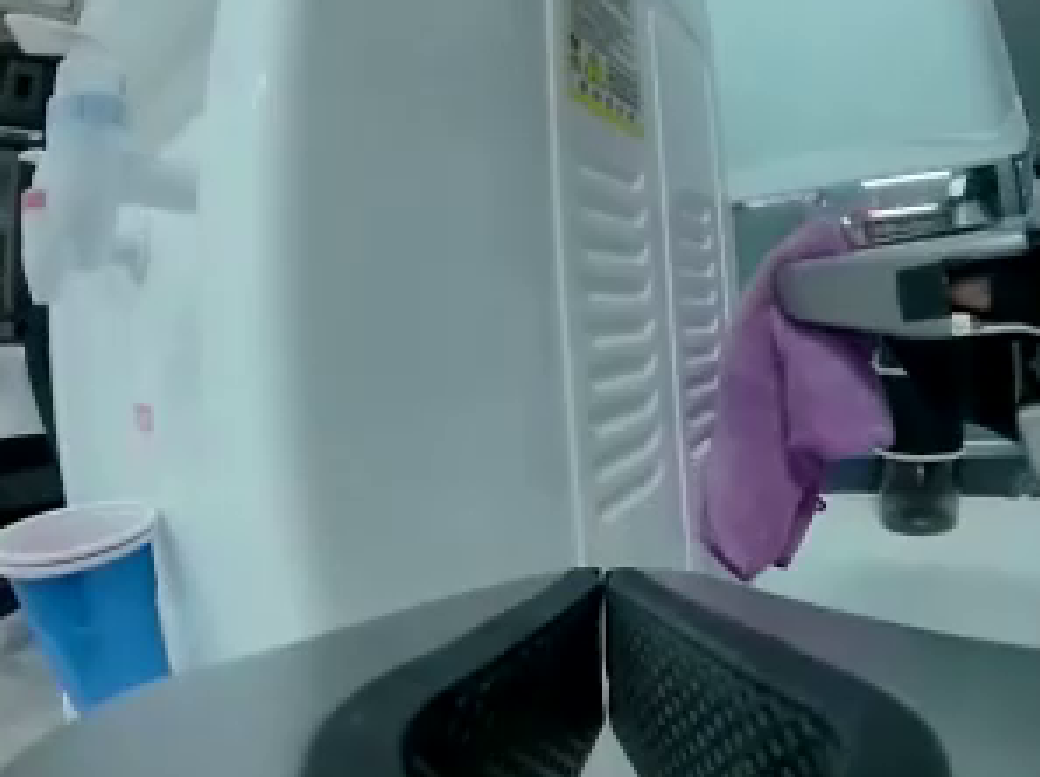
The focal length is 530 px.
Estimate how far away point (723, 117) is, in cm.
72.4
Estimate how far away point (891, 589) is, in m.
0.378
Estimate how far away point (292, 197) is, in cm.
7.7
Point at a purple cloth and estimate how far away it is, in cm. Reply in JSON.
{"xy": [793, 404], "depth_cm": 20.4}
